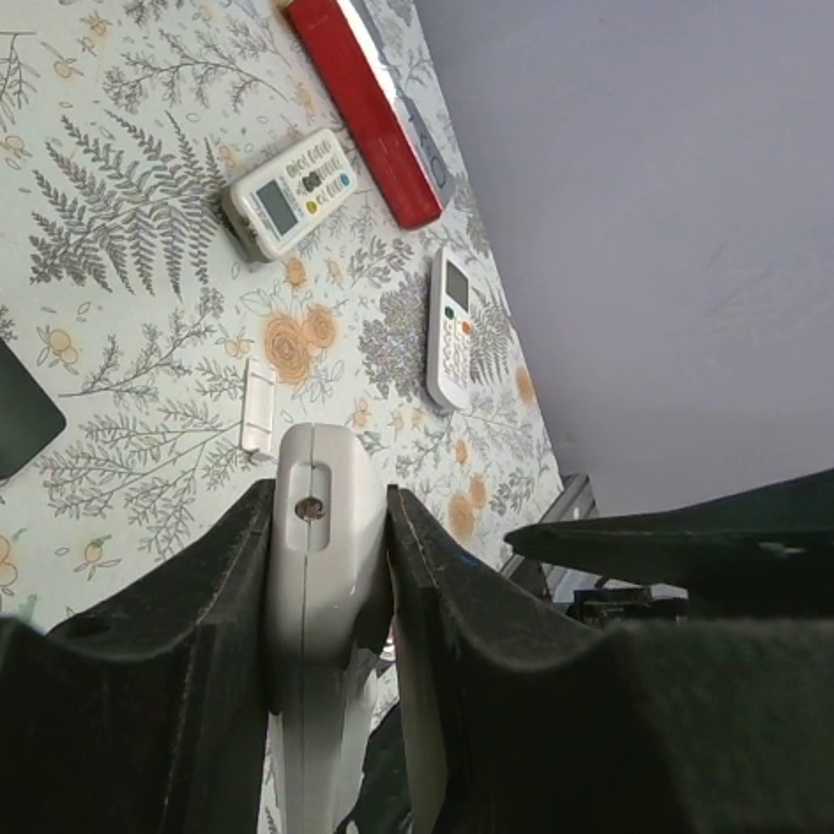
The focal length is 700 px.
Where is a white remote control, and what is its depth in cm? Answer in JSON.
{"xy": [317, 587], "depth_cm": 11.0}
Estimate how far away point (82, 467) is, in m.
0.300
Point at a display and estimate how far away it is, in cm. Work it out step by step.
Location: (278, 205)
Endpoints: (265, 187), (289, 228)
Size in pixels = sqrt((289 - 265)**2 + (228 - 187)**2) = 48 px
Physical size ~ 2.7 cm
Depth = focal length * physical size / size in pixels = 700 * 2.7 / 48 = 39.4 cm
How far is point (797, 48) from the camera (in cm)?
57.9
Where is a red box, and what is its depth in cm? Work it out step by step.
Location: (364, 101)
Endpoints: (343, 119), (397, 90)
Size in pixels = sqrt((397 - 343)**2 + (119 - 90)**2) = 61 px
Physical size ~ 4.6 cm
Depth = focal length * physical size / size in pixels = 700 * 4.6 / 61 = 52.8 cm
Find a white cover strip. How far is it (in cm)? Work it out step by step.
Location: (257, 407)
Endpoints: (256, 450), (260, 359)
Size in pixels = sqrt((260 - 256)**2 + (450 - 359)**2) = 91 px
Physical size ~ 5.4 cm
Depth = focal length * physical size / size in pixels = 700 * 5.4 / 91 = 41.5 cm
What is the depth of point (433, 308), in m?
0.565
